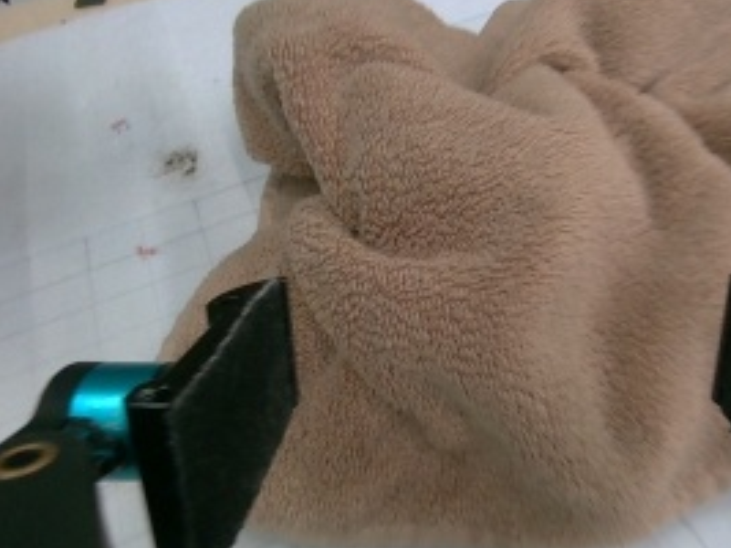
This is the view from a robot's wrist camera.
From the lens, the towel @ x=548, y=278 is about 5 inches away.
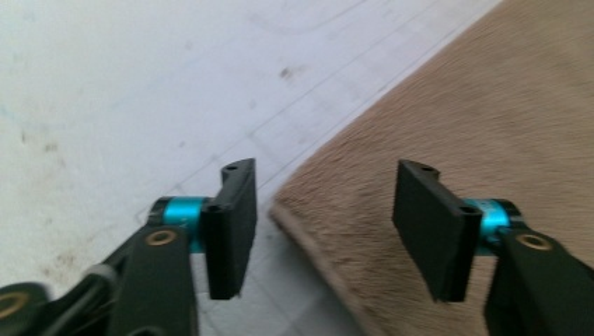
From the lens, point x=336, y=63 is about 7 inches away.
